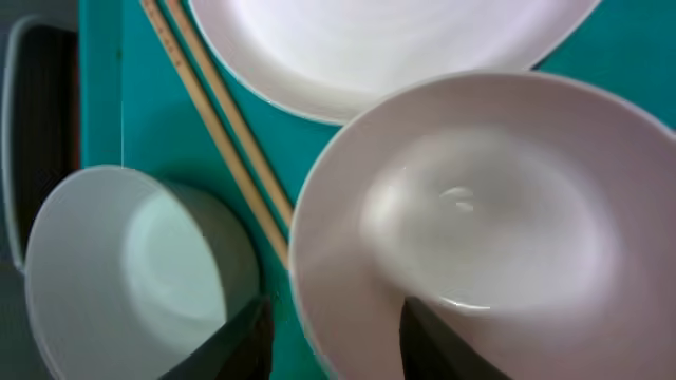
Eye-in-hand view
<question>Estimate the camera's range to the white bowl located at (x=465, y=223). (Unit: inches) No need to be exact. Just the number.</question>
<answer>6</answer>
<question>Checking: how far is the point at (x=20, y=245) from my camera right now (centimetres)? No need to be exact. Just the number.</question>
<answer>20</answer>
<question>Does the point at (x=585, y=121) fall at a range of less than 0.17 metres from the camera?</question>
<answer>Yes</answer>
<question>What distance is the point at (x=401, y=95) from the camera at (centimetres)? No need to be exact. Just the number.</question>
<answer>11</answer>
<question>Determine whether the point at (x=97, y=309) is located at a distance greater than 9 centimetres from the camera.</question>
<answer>Yes</answer>
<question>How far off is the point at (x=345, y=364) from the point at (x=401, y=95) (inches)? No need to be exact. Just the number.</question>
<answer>4</answer>
